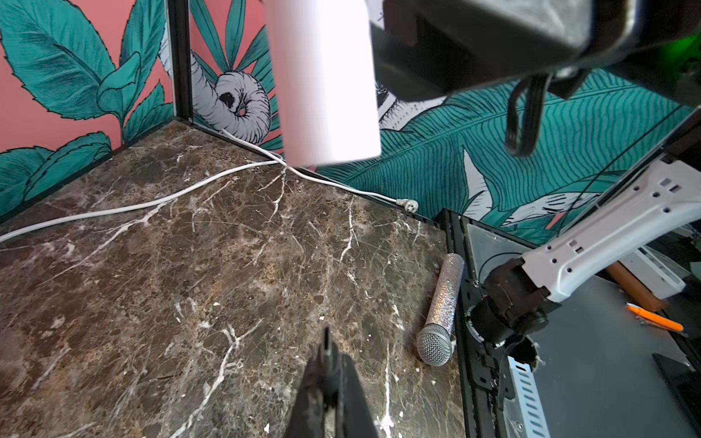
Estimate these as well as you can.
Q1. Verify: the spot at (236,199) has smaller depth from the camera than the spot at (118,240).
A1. No.

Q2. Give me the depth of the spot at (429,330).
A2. ~43.7 cm.

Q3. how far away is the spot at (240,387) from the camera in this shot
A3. ~34.1 cm.

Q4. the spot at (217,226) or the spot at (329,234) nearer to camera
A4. The spot at (217,226).

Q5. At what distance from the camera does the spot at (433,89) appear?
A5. ~9.1 cm.

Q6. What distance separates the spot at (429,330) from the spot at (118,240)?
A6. ~49.4 cm.

